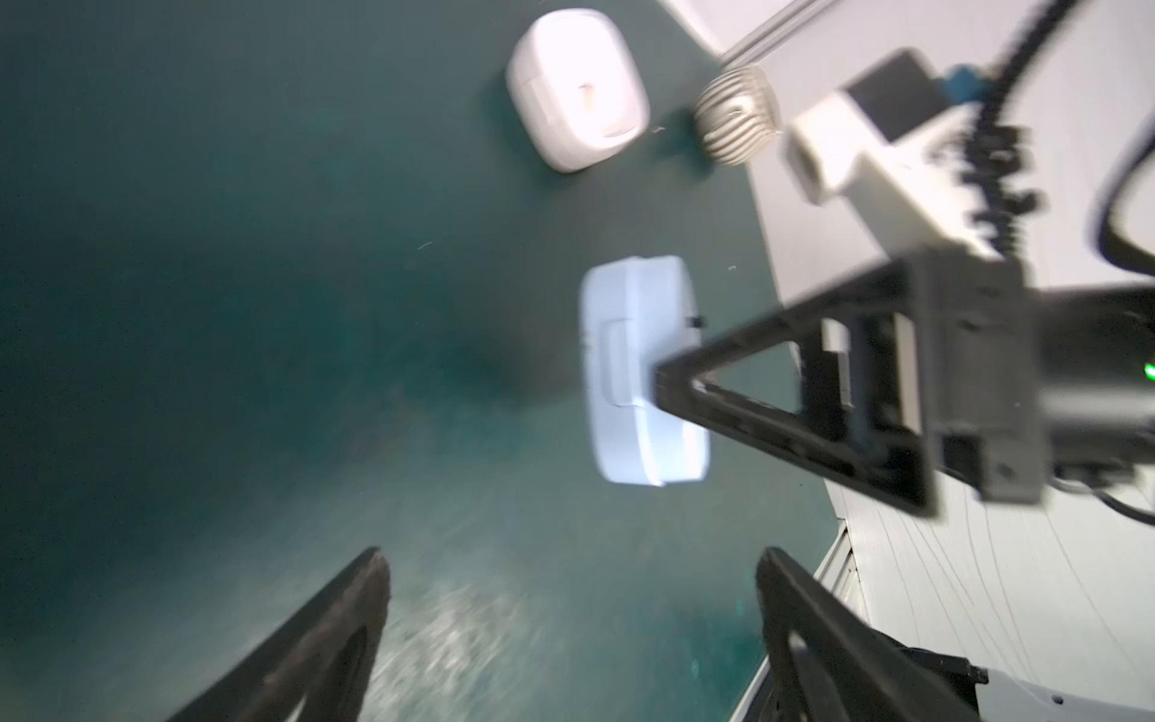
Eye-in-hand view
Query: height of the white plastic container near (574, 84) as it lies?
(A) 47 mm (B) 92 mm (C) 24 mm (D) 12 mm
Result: A
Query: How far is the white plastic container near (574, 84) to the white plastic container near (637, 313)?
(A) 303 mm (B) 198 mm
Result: B
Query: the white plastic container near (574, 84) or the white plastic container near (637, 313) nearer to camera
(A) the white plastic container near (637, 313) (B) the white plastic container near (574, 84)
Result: A
